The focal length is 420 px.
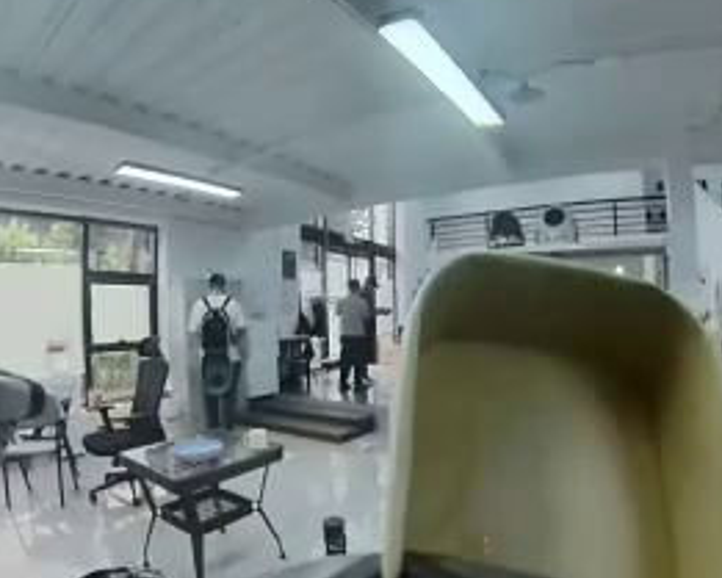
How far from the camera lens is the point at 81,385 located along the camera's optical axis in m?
4.293

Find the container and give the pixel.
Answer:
(576, 452)

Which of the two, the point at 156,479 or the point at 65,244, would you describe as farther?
the point at 65,244

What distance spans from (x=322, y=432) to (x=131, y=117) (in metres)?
3.436

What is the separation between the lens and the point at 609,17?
1851mm

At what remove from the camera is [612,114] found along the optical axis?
2882mm

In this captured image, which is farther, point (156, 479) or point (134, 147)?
point (134, 147)

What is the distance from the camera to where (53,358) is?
3641 mm

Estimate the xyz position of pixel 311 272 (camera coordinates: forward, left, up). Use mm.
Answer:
(5900, 705, 240)

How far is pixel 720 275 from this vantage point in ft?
14.056

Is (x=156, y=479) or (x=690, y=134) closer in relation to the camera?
(x=156, y=479)

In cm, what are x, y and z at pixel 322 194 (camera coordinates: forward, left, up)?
(486.4, 45.4, 109.9)

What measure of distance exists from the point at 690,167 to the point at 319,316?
4684mm

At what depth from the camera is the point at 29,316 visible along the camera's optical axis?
3.949m

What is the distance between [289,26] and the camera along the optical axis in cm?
212.4

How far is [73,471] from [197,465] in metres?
2.090

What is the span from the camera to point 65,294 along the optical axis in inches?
168.81

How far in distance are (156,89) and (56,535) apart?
301.0 cm
